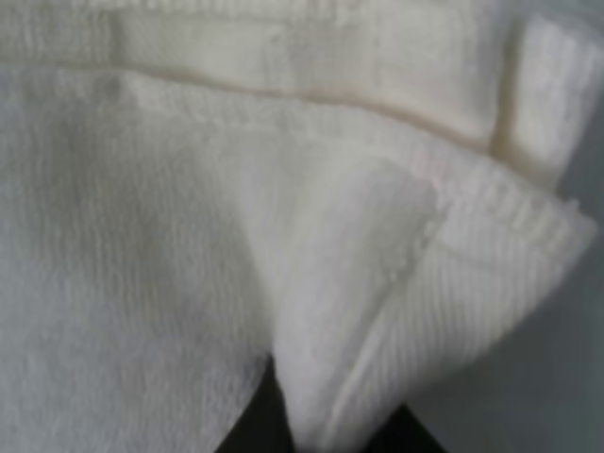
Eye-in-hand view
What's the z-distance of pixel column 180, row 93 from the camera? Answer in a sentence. The distance from the camera to pixel column 180, row 93 is 10.5 cm.
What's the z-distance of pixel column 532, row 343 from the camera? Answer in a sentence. The distance from the camera to pixel column 532, row 343 is 11.4 cm.
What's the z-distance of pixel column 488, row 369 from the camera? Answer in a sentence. The distance from the camera to pixel column 488, row 369 is 11.6 cm.
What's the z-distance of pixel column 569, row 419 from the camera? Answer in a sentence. The distance from the camera to pixel column 569, row 419 is 12.0 cm.
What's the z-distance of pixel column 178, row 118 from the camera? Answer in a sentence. The distance from the camera to pixel column 178, row 118 is 10.6 cm.
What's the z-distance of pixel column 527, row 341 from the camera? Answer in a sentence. The distance from the camera to pixel column 527, row 341 is 11.3 cm.
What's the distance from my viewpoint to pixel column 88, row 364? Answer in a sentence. The camera sees pixel column 88, row 364 at a depth of 11.2 cm.
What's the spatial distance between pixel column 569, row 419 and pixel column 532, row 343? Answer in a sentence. The straight-line distance between pixel column 569, row 419 and pixel column 532, row 343 is 2.1 cm.
